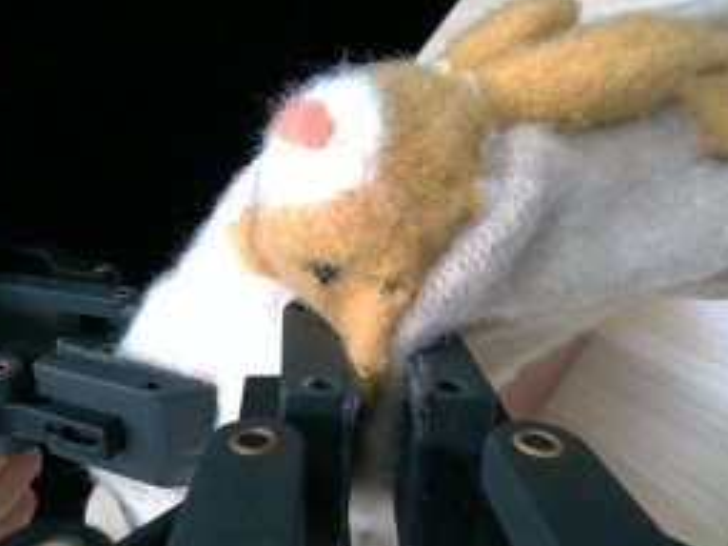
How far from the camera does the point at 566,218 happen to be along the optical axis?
0.317ft

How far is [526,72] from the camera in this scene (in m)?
0.098

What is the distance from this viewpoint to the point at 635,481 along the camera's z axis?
0.256 m

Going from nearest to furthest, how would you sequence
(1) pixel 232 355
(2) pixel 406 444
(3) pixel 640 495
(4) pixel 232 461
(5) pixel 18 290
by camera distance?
1. (4) pixel 232 461
2. (2) pixel 406 444
3. (1) pixel 232 355
4. (5) pixel 18 290
5. (3) pixel 640 495

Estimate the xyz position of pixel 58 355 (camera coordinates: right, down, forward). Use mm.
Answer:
(-67, 18, 129)

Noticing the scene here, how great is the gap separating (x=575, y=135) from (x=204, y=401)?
81mm

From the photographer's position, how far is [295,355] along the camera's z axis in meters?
0.086

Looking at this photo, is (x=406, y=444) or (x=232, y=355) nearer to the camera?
(x=406, y=444)

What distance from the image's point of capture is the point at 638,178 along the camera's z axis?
0.318ft

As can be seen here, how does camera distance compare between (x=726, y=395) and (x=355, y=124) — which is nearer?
(x=355, y=124)

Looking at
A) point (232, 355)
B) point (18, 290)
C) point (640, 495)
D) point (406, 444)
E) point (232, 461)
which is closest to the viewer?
point (232, 461)

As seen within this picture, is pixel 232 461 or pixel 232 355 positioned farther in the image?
pixel 232 355

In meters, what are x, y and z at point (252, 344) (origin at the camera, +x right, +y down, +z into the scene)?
(-0.021, 0.014, 0.116)

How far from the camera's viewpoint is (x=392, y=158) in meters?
0.090

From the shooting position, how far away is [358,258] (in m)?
0.092

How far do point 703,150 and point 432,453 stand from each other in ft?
0.200

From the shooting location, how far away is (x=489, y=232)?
0.306 ft

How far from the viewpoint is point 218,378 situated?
0.403 feet

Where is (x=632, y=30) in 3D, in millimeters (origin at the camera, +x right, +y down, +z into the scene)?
(39, -35, 96)

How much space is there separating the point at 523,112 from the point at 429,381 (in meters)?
0.045

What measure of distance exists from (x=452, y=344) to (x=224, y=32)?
36.16 inches

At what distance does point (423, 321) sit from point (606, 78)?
44mm

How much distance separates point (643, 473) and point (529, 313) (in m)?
0.189
